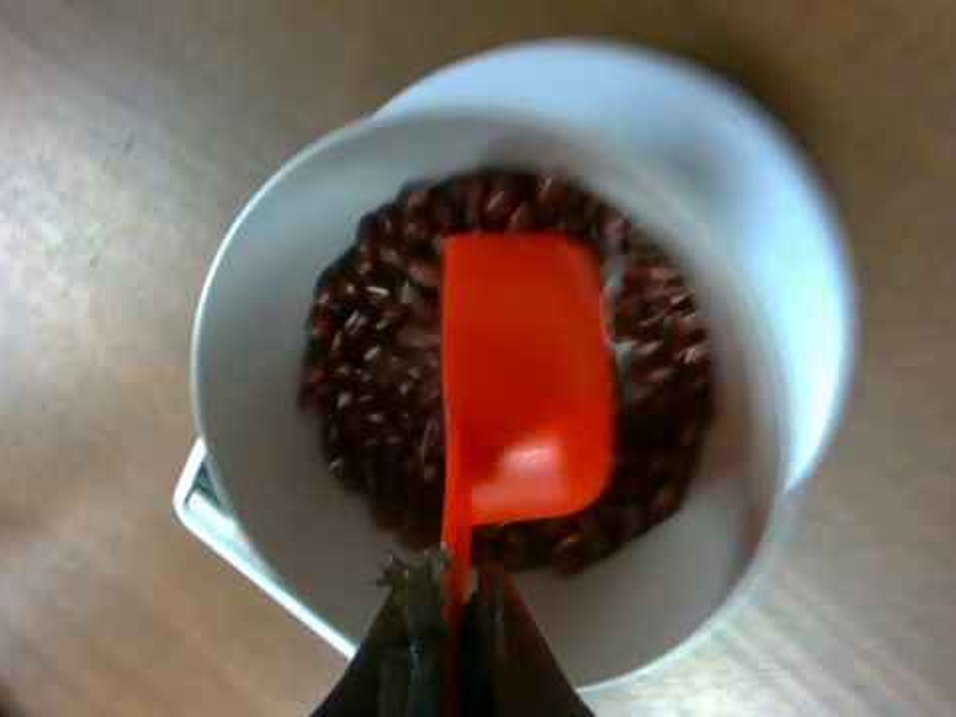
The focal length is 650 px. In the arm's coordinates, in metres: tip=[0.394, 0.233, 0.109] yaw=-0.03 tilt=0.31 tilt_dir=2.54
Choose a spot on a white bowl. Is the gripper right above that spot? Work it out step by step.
White bowl: at (620, 614)
Spot straight below the gripper: (566, 375)
Gap right in the picture ≈ 0.022 m
Gap up in the picture ≈ -0.031 m
Picture right, in the arm's axes = (cos(yaw), sin(yaw)) = (cos(-0.03), sin(-0.03)) = (1.000, -0.030)
Picture up, in the arm's axes = (-sin(yaw), cos(yaw)) = (0.030, 1.000)
Move = gap right × picture right + gap up × picture up = 0.022 × (1.000, -0.030) + (-0.031) × (0.030, 1.000) = (0.021, -0.032) m
New position = tip + move = (0.394, 0.233) + (0.021, -0.032) = (0.415, 0.201) m
Distance to move = √(0.021² + (-0.032)²) = 0.038 m
Lined up (within 0.02 m)? 0.038 ≥ 0.02, so no
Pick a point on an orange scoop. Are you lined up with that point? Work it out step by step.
Orange scoop: at (526, 365)
Spot straight below the gripper: (566, 375)
Gap right in the picture ≈ 0.003 m
Gap up in the picture ≈ 0.027 m
Picture right, in the arm's axes = (cos(yaw), sin(yaw)) = (cos(-0.03), sin(-0.03)) = (1.000, -0.030)
Picture up, in the arm's axes = (-sin(yaw), cos(yaw)) = (0.030, 1.000)
Move = gap right × picture right + gap up × picture up = 0.003 × (1.000, -0.030) + 0.027 × (0.030, 1.000) = (0.004, 0.027) m
New position = tip + move = (0.394, 0.233) + (0.004, 0.027) = (0.398, 0.260) m
Distance to move = √(0.004² + 0.027²) = 0.027 m
Lined up (within 0.02 m)? 0.027 ≥ 0.02, so no
